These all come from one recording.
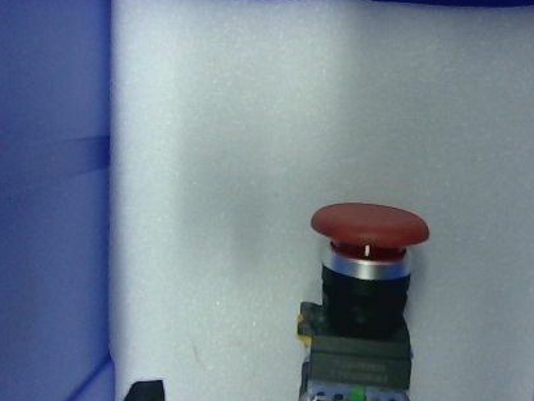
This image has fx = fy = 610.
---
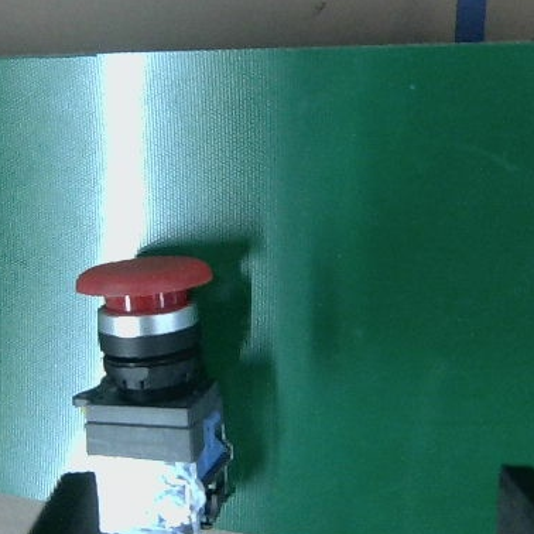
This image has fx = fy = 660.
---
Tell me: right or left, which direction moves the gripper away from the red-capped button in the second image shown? right
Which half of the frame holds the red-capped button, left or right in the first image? right
